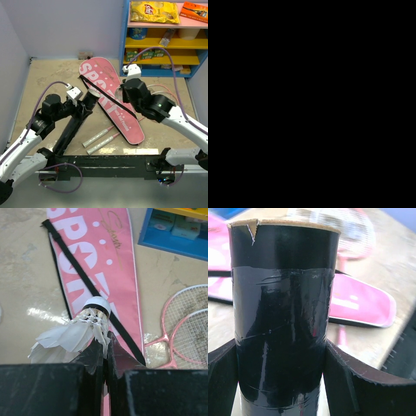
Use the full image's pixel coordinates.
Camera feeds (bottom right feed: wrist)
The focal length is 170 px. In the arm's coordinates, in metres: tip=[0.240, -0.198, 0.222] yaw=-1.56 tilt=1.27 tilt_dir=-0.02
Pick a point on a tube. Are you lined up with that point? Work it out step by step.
Tube: pixel (284, 307)
Going straight down, the gripper lands at: (281, 341)
Gap right in the image ~ -0.004 m
Gap up in the image ~ -0.001 m
Image right, in the arm's axes = (cos(yaw), sin(yaw)) = (cos(-1.56), sin(-1.56)) = (0.011, -1.000)
Image up, in the arm's axes = (-sin(yaw), cos(yaw)) = (1.000, 0.011)
Move = gap right * image right + gap up * image up = -0.004 * (0.011, -1.000) + (-0.001) * (1.000, 0.011) = (-0.001, 0.004) m
Target = tip + move = (0.240, -0.198) + (-0.001, 0.004) = (0.239, -0.194) m
Length of the move = sqrt((-0.001)**2 + 0.004**2) = 0.004 m
Lined up (within 0.02 m)? 0.004 < 0.02, so yes
